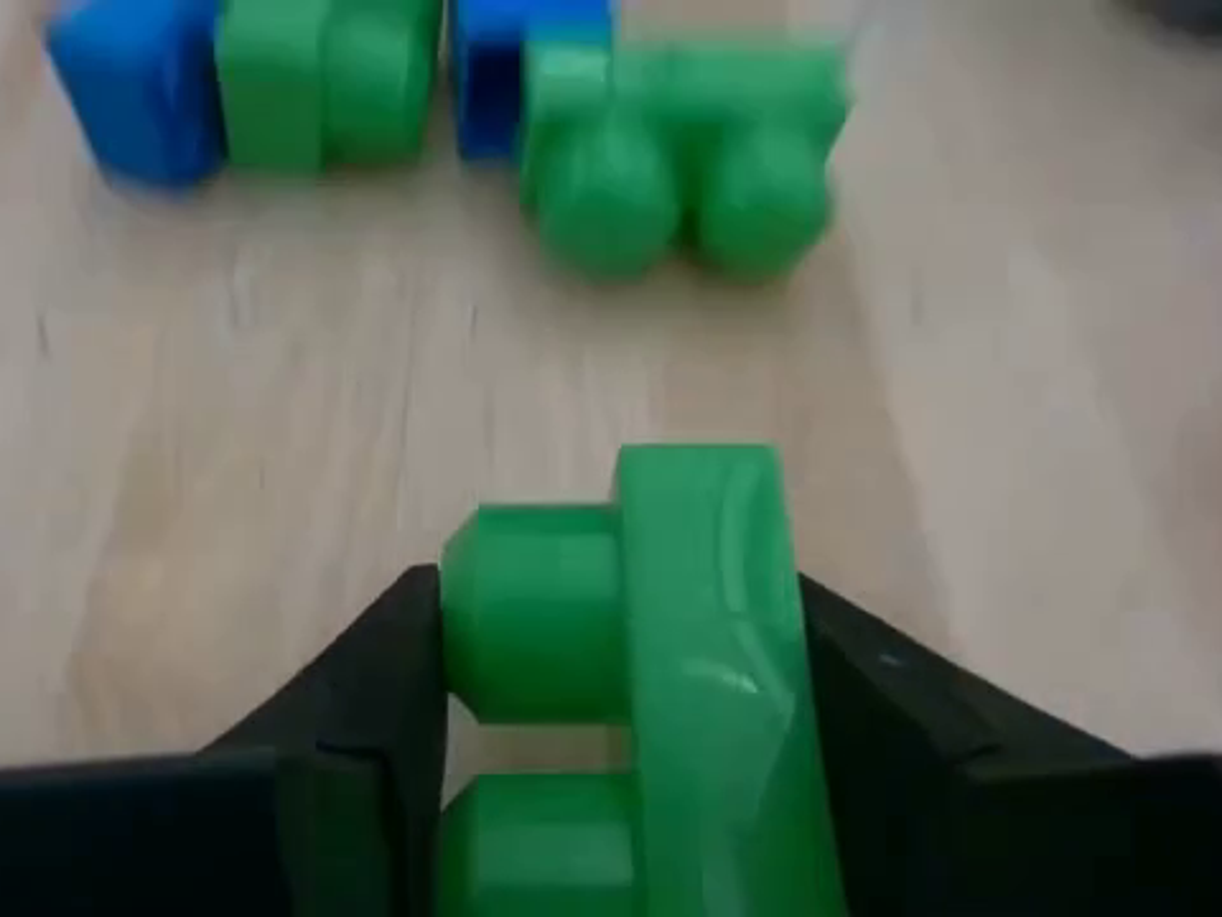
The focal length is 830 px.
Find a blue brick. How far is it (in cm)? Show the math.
Pixel: (131, 47)
Edge pixels: (69, 96), (216, 91)
Span in pixels = sqrt((216 - 69)**2 + (96 - 91)**2) = 147 px
Physical span ~ 2.7 cm
Distance = focal length * physical span / span in pixels = 830 * 2.7 / 147 = 15.2 cm
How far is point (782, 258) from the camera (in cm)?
16.4
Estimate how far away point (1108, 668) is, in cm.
13.5
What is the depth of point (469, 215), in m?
0.171
